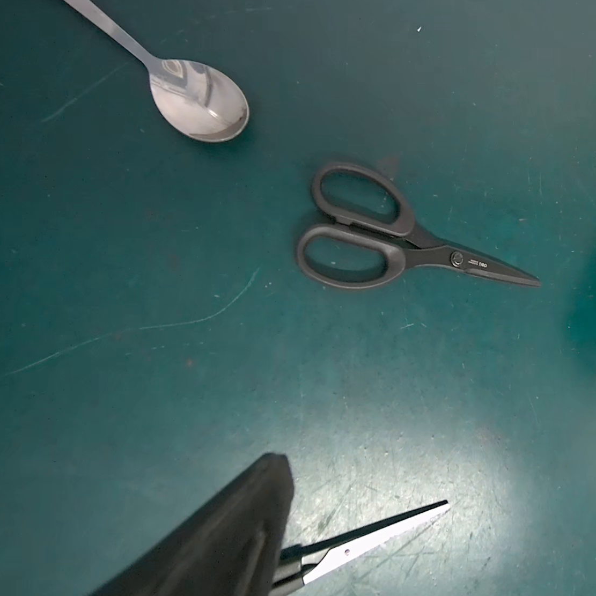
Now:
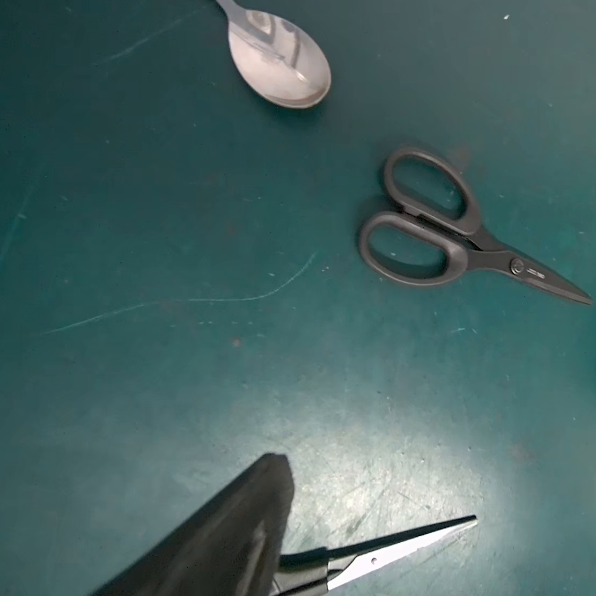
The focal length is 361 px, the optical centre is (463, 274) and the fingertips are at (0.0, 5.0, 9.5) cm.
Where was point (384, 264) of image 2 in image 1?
[323, 273]
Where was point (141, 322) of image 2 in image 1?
[97, 354]
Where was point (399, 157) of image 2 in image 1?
[326, 172]
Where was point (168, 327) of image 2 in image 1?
[123, 355]
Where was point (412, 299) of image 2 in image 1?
[357, 302]
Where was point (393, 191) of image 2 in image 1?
[323, 205]
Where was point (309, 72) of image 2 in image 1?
[222, 107]
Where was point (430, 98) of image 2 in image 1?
[352, 114]
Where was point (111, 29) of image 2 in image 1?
[42, 95]
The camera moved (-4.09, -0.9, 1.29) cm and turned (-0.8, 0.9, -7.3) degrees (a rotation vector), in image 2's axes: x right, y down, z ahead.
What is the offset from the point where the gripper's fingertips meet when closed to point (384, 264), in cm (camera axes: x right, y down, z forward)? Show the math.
In image 1: (323, 273)
Lens distortion: small
Corrected for the turn = (323, 273) rotated by (0.8, -0.9, 7.3) degrees = (318, 250)
Shift in x = 318 - 384 = -66 px
Pixels from centre = 318 - 463 = -145 px
Depth = (focal length * move right - pixels from centre * move ahead) / shift = (361 * (-4.09) - (-145) * 1.29) / (-66) = (-1476.49 - (-187.05)) / (-66) = -1289.44 / (-66) = 19.5 cm
Right of the camera = (x - centre x) * depth / focal length = (384 - 463) * 19.5 / 361 = -4.3 cm
Down from the camera = (y - centre y) * depth / focal length = (264 - 274) * 19.5 / 361 = -0.5 cm
Offset = (right, down, depth) - fingertips = (-4.3, -0.5, 19.5) - (0.0, 5.0, 9.5) = (-4.3, -5.5, 10.0) cm
Between the fingers? no
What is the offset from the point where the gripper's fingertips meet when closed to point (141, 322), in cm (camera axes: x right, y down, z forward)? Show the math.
In image 1: (97, 354)
Lens distortion: small
Corrected for the turn = (97, 354) rotated by (0.8, -0.9, 7.3) degrees = (79, 302)
Shift in x = 79 - 141 = -62 px
Pixels from centre = 79 - 463 = -384 px
Depth = (focal length * move right - pixels from centre * move ahead) / shift = (361 * (-4.09) - (-384) * 1.29) / (-62) = (-1476.49 - (-495.36)) / (-62) = -981.13 / (-62) = 15.8 cm
Right of the camera = (x - centre x) * depth / focal length = (141 - 463) * 15.8 / 361 = -14.1 cm
Down from the camera = (y - centre y) * depth / focal length = (322 - 274) * 15.8 / 361 = 2.1 cm
Offset = (right, down, depth) - fingertips = (-14.1, 2.1, 15.8) - (0.0, 5.0, 9.5) = (-14.1, -2.9, 6.3) cm
Between the fingers? no
